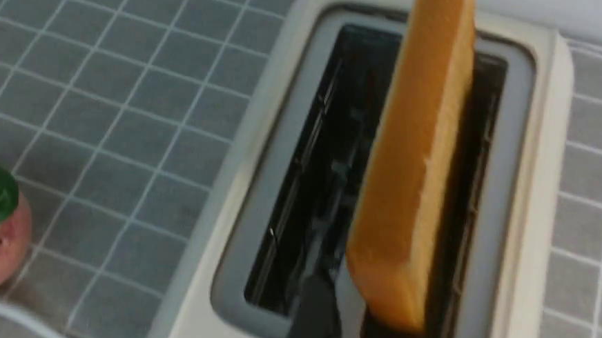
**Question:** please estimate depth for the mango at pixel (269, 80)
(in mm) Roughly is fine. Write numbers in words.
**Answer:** Not in the image

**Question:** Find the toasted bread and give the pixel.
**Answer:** (419, 138)

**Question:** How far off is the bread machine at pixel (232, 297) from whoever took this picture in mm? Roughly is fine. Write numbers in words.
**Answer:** Two hundred twenty-four millimetres

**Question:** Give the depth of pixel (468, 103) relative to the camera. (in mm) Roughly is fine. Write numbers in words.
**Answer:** Two hundred sixty millimetres

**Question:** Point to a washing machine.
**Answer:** Washing machine not found

